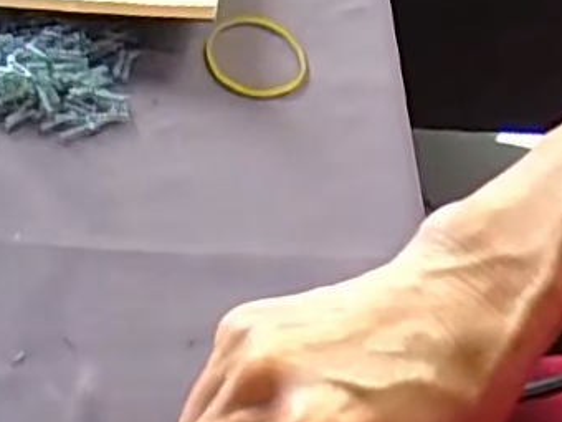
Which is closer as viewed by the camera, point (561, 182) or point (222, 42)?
point (561, 182)

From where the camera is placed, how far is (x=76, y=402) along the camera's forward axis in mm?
331

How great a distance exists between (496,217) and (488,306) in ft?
0.100

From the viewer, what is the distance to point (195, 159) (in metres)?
0.403

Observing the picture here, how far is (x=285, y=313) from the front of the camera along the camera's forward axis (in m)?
0.274

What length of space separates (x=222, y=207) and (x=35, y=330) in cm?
9.2

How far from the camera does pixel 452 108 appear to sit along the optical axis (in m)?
0.806

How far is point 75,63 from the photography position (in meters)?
0.418

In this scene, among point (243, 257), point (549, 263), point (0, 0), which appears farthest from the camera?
point (0, 0)

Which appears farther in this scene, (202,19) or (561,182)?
(202,19)

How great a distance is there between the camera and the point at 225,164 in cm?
40.5

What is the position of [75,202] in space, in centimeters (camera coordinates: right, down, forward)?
(-8.3, -0.3, 38.1)

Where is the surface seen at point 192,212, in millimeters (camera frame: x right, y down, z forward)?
(-36, 1, 387)

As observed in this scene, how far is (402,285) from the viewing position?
0.284 m

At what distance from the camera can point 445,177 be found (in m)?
0.835

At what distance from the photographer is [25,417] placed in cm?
32.4

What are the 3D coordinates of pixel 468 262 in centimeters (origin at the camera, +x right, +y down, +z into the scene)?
(5.3, 1.5, 28.8)

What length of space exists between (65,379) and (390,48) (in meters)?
0.222

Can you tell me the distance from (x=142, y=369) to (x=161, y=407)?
17 millimetres

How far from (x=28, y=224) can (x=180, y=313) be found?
0.071 metres

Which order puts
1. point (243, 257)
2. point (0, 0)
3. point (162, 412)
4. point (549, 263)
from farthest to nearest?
point (0, 0) > point (243, 257) > point (162, 412) > point (549, 263)

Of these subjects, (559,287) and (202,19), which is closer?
(559,287)

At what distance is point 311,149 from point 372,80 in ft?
0.168
